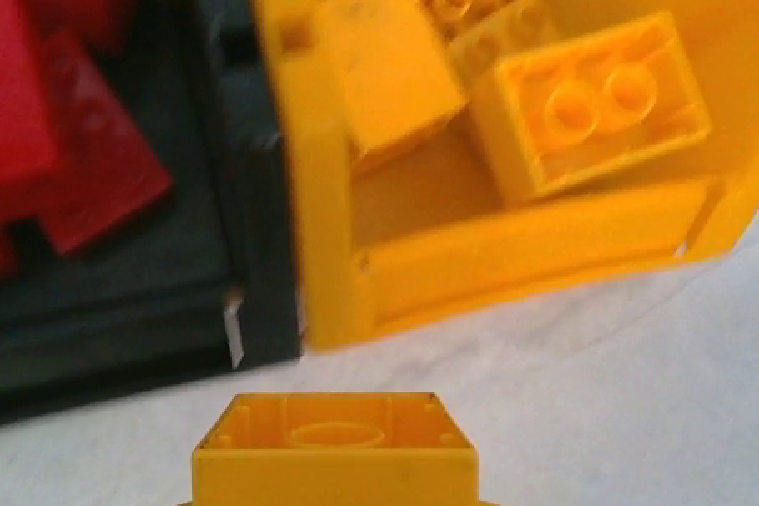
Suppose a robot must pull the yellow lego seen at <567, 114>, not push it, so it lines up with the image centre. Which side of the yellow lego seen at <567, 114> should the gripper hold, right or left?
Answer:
left
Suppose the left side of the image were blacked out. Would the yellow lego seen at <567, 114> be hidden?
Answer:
no
